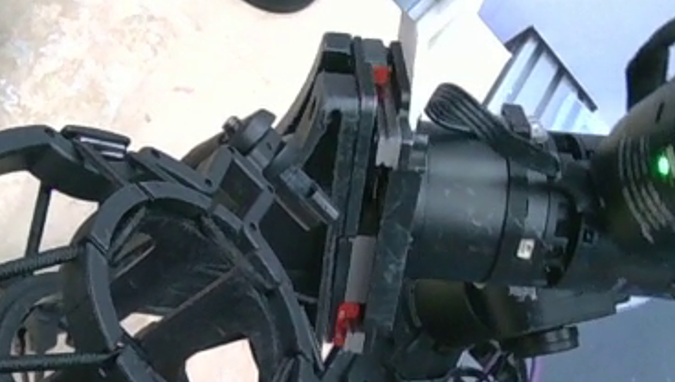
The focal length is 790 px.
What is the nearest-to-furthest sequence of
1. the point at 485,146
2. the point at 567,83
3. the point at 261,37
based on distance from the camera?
the point at 485,146
the point at 261,37
the point at 567,83

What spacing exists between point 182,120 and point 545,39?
1.275 feet

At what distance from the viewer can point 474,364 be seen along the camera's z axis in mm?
576

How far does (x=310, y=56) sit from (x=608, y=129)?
337 millimetres

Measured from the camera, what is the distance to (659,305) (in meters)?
0.745

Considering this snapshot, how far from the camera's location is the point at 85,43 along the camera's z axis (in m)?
0.497

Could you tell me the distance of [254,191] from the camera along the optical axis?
0.245m

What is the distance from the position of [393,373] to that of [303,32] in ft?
0.856

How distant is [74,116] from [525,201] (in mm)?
307

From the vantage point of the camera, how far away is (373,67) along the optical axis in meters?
0.268

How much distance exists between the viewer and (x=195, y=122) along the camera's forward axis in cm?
52.7

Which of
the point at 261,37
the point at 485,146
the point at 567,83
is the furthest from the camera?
the point at 567,83

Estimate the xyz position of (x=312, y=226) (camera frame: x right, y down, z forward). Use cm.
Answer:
(-0.9, 1.2, 26.0)

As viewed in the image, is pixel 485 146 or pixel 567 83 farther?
pixel 567 83

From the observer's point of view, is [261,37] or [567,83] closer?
[261,37]

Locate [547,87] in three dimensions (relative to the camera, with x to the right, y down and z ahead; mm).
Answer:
(186, -91, 756)

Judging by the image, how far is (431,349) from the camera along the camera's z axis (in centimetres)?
55.3

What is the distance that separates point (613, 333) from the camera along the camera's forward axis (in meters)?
0.696

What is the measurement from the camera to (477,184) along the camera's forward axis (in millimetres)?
268

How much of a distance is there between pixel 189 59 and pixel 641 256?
1.194 ft

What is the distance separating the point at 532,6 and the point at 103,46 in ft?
1.338

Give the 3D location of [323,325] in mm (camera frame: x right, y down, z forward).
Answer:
(-5, 47, 276)
